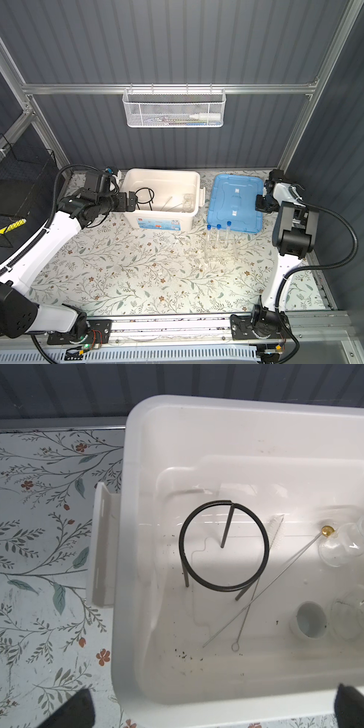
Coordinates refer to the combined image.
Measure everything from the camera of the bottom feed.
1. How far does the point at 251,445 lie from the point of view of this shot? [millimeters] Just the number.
253
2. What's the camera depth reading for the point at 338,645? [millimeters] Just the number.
306
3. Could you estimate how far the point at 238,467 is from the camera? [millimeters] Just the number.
278
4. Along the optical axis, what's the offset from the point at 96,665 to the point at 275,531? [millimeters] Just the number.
62
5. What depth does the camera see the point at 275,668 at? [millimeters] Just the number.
299
